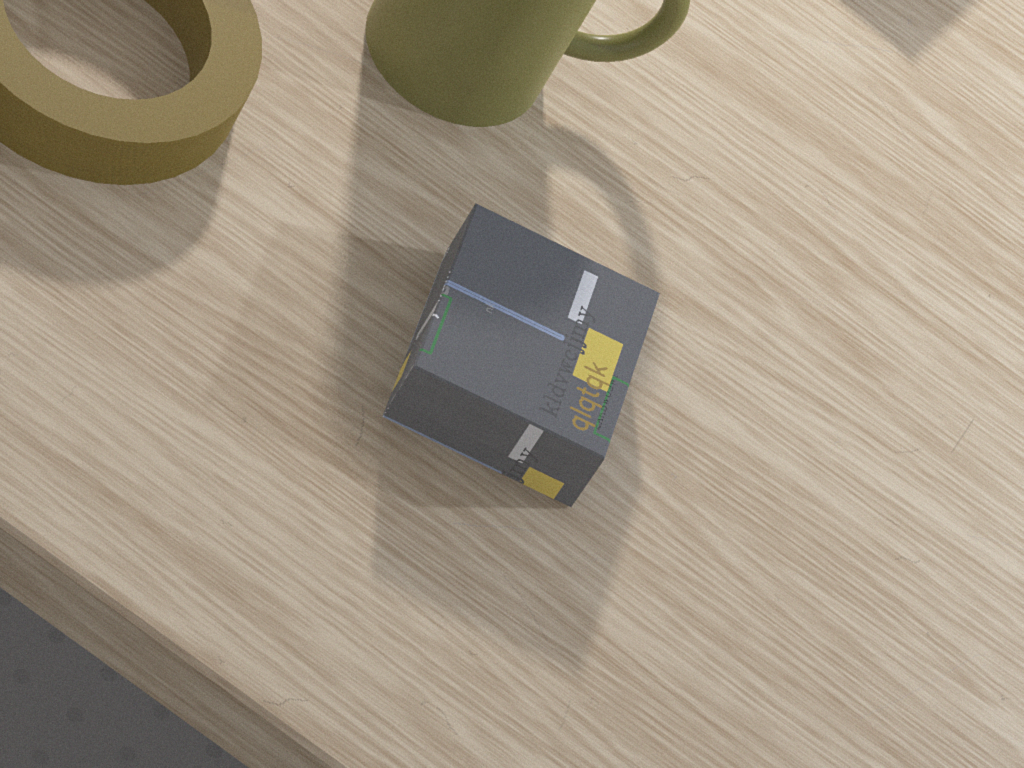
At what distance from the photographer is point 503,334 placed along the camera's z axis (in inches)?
61.91

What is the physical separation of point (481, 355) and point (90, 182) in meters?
0.15

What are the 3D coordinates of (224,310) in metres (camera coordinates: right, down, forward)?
(-0.098, -0.025, 1.573)

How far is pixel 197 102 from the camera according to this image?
1.59m

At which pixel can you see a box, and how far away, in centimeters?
(522, 356), 157.0 centimeters

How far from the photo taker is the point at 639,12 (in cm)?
173.5

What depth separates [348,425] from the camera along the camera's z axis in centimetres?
156.4

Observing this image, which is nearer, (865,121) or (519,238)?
(519,238)

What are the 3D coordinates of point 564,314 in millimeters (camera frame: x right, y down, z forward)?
(18, -24, 1588)

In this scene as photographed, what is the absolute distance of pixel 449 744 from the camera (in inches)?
59.13

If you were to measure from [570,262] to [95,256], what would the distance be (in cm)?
16.6

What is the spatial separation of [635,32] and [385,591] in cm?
26.2

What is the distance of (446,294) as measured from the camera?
1.57 m

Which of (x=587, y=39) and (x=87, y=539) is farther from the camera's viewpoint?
(x=587, y=39)

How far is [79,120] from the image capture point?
1.56 metres

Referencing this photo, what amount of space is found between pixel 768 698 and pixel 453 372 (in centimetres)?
15.4

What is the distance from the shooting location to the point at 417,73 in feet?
5.42
